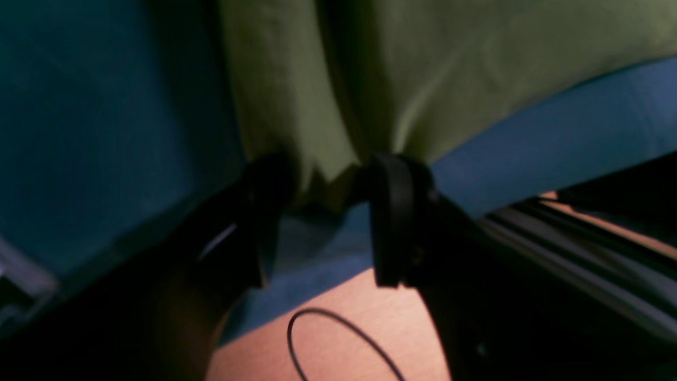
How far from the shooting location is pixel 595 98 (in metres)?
0.147

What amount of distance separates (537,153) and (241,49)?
0.452ft

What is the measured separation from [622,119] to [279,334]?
0.652 ft

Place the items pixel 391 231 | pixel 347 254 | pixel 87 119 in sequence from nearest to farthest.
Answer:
1. pixel 391 231
2. pixel 87 119
3. pixel 347 254

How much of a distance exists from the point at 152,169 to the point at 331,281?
88 millimetres

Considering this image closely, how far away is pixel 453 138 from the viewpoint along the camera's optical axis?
133 millimetres

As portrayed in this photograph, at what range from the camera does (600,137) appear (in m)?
0.155

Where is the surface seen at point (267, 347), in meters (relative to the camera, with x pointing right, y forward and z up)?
(-0.035, 0.152, -0.078)

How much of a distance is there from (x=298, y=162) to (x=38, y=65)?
0.086 meters

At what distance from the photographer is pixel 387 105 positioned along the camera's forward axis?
121 millimetres

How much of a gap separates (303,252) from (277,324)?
1.63 inches

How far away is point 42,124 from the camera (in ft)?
0.331

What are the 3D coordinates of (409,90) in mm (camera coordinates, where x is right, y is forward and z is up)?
(27, 122, 39)

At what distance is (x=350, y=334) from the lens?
0.524 ft

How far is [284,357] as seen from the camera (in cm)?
15.6

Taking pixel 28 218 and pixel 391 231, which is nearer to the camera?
pixel 391 231

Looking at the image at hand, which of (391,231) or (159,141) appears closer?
(391,231)

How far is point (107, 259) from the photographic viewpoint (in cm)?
12.0

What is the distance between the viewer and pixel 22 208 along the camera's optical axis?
108mm

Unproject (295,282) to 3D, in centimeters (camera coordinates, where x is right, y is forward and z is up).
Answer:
(-2.0, 14.2, -4.2)

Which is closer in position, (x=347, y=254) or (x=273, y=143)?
(x=273, y=143)

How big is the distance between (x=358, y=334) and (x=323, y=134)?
107 mm

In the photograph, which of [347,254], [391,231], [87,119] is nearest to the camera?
[391,231]
